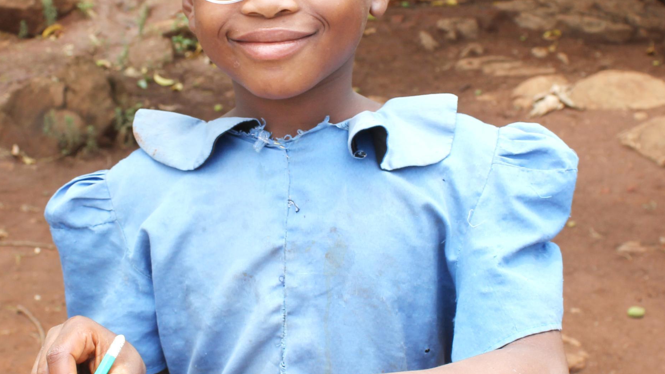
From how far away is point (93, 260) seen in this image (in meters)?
1.32

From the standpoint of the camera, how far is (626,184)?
4.58m

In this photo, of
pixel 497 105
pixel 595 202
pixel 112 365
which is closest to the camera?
pixel 112 365

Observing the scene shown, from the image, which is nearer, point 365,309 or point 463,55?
point 365,309

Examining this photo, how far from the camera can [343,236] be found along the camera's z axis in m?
1.25

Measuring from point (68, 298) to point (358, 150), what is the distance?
474 millimetres

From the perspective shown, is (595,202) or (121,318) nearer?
(121,318)

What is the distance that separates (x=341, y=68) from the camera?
135cm

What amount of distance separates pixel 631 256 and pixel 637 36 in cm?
283

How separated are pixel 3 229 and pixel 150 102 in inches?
56.6

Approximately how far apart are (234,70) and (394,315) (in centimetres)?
39

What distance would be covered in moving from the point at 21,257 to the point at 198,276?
9.43 feet

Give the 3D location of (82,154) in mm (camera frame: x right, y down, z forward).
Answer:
(-1333, -173, 4881)

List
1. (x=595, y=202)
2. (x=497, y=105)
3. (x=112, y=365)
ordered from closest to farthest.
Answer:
1. (x=112, y=365)
2. (x=595, y=202)
3. (x=497, y=105)

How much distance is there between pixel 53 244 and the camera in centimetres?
412

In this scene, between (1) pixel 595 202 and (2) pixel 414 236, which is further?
(1) pixel 595 202

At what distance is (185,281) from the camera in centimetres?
129

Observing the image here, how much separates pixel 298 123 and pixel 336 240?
202 millimetres

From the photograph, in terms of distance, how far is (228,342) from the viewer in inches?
51.2

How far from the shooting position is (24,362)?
10.5 ft

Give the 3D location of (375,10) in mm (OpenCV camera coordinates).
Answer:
(63, -262, 1384)

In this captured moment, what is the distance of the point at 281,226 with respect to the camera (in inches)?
49.7

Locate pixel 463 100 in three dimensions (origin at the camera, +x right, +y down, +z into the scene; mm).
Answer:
(757, -507, 5529)
